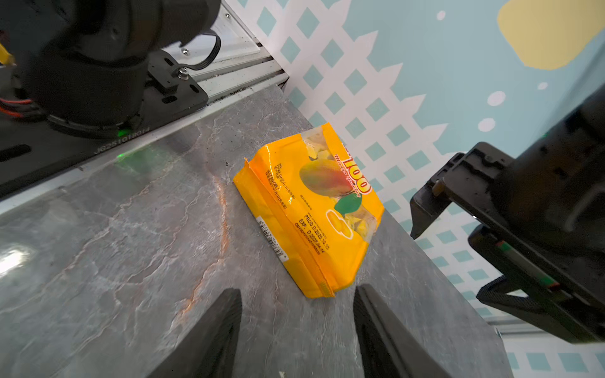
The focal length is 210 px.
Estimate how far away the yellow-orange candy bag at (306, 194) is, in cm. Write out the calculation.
Actual size ≈ 13.3 cm
Edge pixels: (272, 142), (358, 271)
Apparent size = √((358 − 272)² + (271 − 142)²) = 155 px
Depth = focal length × actual size ÷ apparent size = 210 × 13.3 ÷ 155 = 18.0 cm
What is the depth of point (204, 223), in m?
0.184
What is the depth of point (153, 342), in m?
0.131
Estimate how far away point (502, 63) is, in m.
0.296
